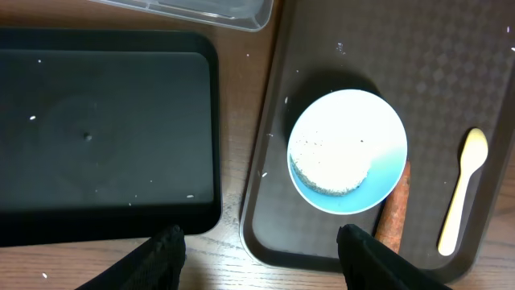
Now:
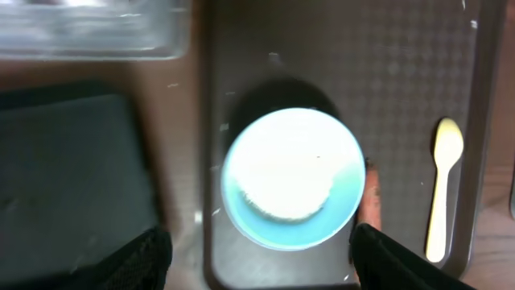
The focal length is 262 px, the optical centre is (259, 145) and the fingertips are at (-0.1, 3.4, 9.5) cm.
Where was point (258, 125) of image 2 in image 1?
[323, 101]
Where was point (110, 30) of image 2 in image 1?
out of view
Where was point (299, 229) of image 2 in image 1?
[336, 201]
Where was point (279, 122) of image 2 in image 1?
[341, 103]
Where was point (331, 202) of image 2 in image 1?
[366, 183]
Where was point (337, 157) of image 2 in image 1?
[381, 143]
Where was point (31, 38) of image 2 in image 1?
out of view
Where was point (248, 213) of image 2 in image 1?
[298, 179]
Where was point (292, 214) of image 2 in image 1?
[333, 187]
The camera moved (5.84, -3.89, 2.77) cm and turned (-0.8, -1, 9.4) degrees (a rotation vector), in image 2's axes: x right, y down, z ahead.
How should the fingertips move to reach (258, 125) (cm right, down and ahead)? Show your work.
Same point in image 1: (323, 101)
Lens distortion: small
With the camera's turn undone = (323, 101) rotated by (0.8, 1, -9.4) degrees = (320, 87)
Parallax in x = 320 - 258 = 62 px
Pixels from centre = 320 - 259 = 61 px
Depth = (focal length * move right - pixels from centre * move ahead) / parallax = (262 * 5.84 - 61 * 2.77) / 62 = (1530.08 - 168.97) / 62 = 1361.11 / 62 = 22.0 cm
Right of the camera = (x - centre x) * depth / focal length = (258 - 259) * 22.0 / 262 = -0.1 cm
Down from the camera = (y - centre y) * depth / focal length = (125 - 145) * 22.0 / 262 = -1.7 cm
Offset = (right, down, depth) - fingertips = (-0.1, -1.7, 22.0) - (-0.1, 3.4, 9.5) = (0.0, -5.1, 12.5) cm
If I closed now, would that point be between the fingertips? no
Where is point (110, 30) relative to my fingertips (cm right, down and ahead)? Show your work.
Same point in image 1: out of view, so can't triangulate
Depth ≈ 22.3 cm
Right of the camera ≈ -12.8 cm
Down from the camera ≈ -9.9 cm
Offset = (right, down, depth) - fingertips = (-12.8, -9.9, 22.3) - (-0.1, 3.4, 9.5) = (-12.7, -13.3, 12.8) cm
If I closed now, would that point be between the fingertips? no
